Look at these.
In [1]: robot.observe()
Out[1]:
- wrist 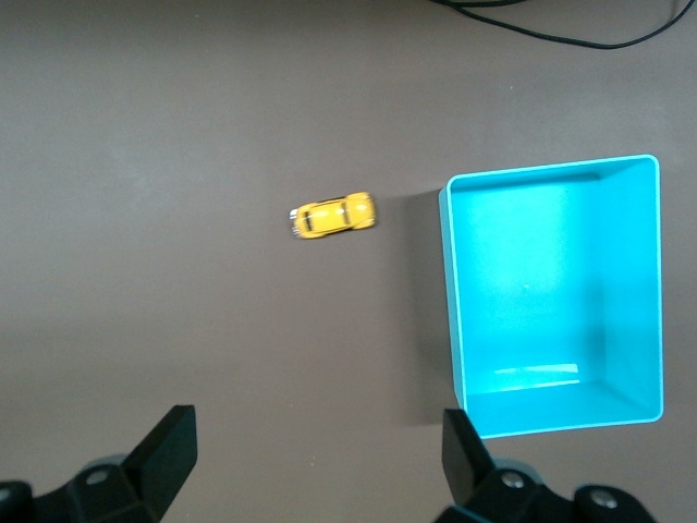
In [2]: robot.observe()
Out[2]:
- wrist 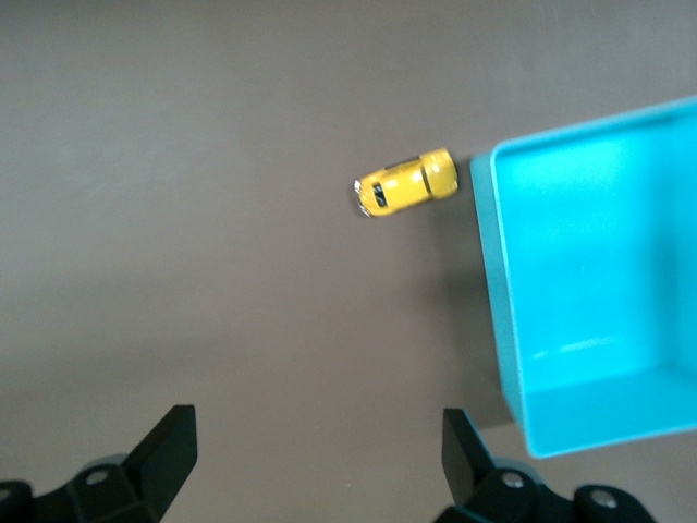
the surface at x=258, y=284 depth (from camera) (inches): 19.1
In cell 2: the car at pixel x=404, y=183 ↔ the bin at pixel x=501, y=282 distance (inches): 5.5
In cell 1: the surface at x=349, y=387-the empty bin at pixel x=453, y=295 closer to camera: empty bin at pixel x=453, y=295
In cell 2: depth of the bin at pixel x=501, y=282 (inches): 16.6
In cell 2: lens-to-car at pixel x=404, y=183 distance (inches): 17.0
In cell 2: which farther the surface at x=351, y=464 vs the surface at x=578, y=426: surface at x=351, y=464
